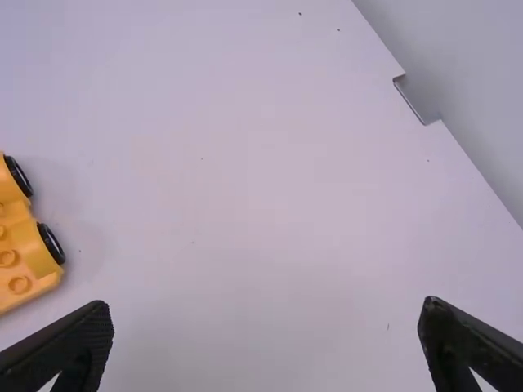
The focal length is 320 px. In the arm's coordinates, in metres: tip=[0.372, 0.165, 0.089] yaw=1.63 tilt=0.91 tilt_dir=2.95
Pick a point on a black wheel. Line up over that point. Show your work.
Black wheel: at (51, 242)
Going straight down, the gripper lands at: (205, 331)
Offset right in the picture ≈ -0.093 m
Offset up in the picture ≈ 0.046 m
Picture right, in the arm's axes = (cos(yaw), sin(yaw)) = (cos(1.63), sin(1.63)) = (-0.059, 0.998)
Picture up, in the arm's axes = (-sin(yaw), cos(yaw)) = (-0.998, -0.059)
Move = offset right × picture right + offset up × picture up = -0.093 × (-0.059, 0.998) + 0.046 × (-0.998, -0.059) = (-0.040, -0.096) m
Target = tip + move = (0.372, 0.165) + (-0.040, -0.096) = (0.332, 0.069) m
Length of the move = √((-0.040)² + (-0.096)²) = 0.104 m
Already lined up (within 0.02 m)? 0.104 ≥ 0.02, so no
